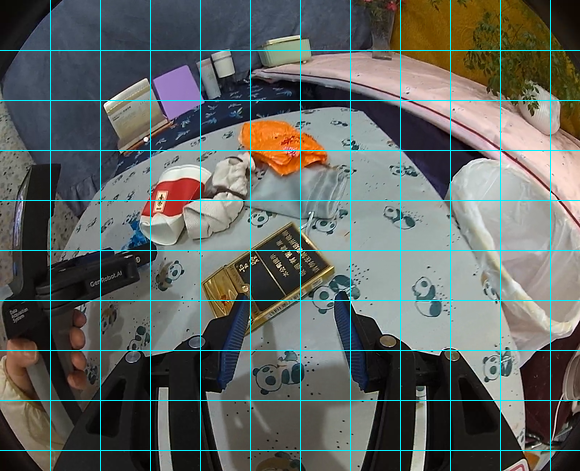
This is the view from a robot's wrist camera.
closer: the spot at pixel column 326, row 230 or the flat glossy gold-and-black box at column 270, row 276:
flat glossy gold-and-black box at column 270, row 276
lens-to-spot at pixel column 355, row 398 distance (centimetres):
11.4
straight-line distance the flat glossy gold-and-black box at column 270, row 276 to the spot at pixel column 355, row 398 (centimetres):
10.5
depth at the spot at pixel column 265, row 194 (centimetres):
23.9
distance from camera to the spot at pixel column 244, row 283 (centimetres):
16.5
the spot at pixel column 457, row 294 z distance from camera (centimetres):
13.7
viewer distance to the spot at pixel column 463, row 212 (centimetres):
16.6
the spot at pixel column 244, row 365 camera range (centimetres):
14.0
